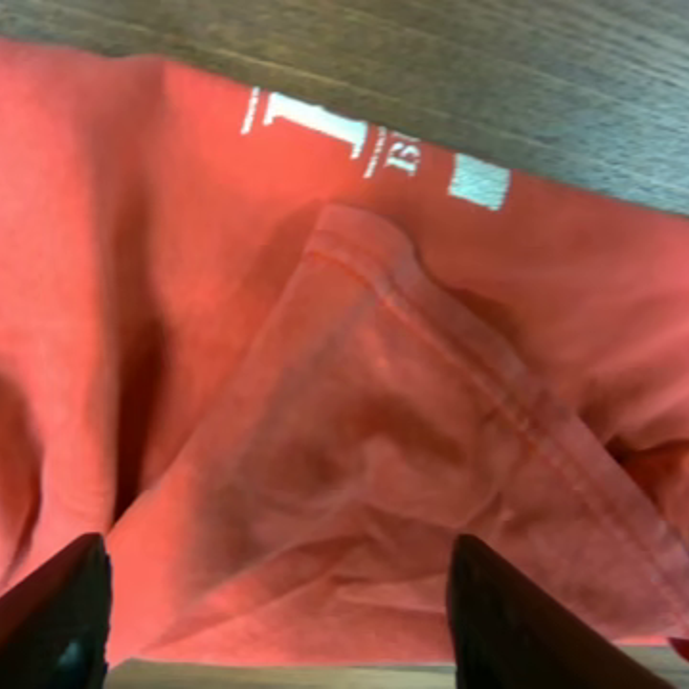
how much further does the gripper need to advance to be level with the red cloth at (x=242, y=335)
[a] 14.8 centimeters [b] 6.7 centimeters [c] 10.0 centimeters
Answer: [b]
